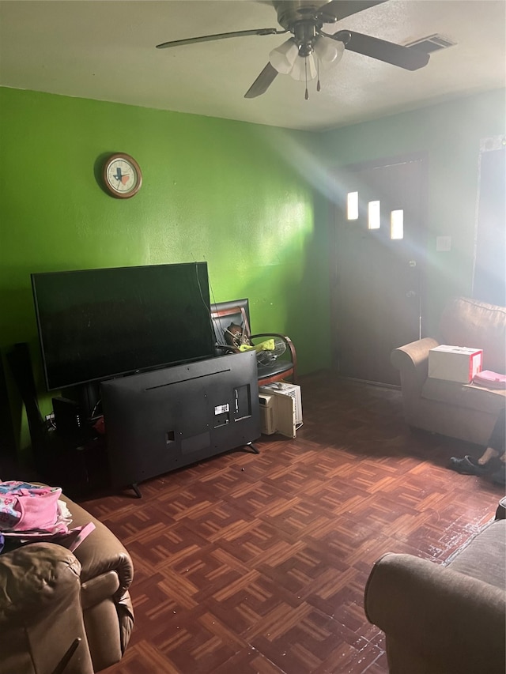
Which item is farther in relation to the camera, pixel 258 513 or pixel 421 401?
pixel 421 401

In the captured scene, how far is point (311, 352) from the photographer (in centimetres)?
501

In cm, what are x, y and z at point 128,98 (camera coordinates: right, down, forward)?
(-83, -160, 330)

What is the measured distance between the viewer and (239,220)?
4.21 meters

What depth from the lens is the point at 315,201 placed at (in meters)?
4.88

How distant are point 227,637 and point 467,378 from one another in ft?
7.17

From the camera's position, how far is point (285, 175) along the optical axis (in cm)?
455

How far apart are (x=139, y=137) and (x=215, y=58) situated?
107 centimetres

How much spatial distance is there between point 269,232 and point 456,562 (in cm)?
340

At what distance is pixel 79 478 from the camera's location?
293 centimetres

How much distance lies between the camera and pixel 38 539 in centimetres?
160

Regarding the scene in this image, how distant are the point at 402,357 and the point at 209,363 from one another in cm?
135

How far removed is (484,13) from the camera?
228cm

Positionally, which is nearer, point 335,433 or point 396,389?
point 335,433

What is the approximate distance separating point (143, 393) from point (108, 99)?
2005 mm

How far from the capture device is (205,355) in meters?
3.49

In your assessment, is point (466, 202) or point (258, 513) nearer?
point (258, 513)

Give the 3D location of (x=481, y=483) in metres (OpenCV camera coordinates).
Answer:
(1.30, 0.83, 2.81)

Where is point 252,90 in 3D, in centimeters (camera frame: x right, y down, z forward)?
(0, -125, 249)

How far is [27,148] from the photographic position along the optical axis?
9.90 feet

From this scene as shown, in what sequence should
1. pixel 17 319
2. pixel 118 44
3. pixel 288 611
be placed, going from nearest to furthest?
pixel 288 611, pixel 118 44, pixel 17 319

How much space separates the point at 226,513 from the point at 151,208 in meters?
2.23

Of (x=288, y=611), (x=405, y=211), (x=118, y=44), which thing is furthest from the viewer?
(x=405, y=211)
